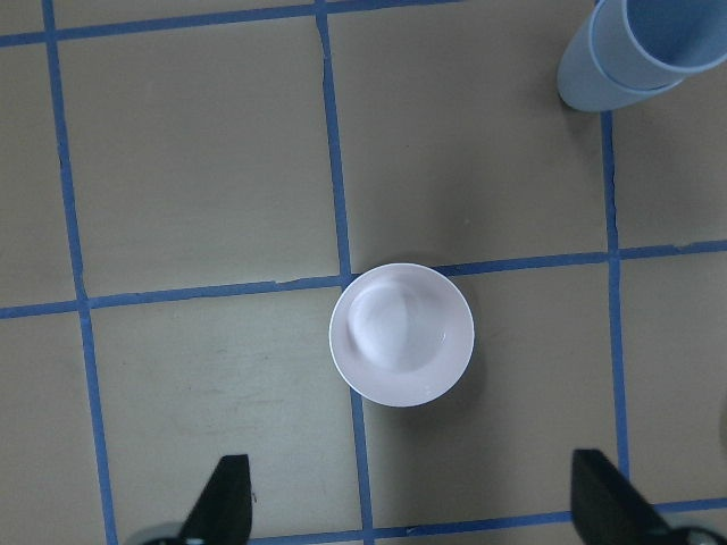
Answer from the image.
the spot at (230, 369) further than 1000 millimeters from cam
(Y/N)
N
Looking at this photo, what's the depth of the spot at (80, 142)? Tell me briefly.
Measured from the camera, the spot at (80, 142) is 45.9 centimeters away.
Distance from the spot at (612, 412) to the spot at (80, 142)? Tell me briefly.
Measured point to point, the spot at (80, 142) and the spot at (612, 412) are 53.3 centimeters apart.
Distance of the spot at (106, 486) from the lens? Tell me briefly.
The distance from the camera to the spot at (106, 486) is 49.4 centimeters.
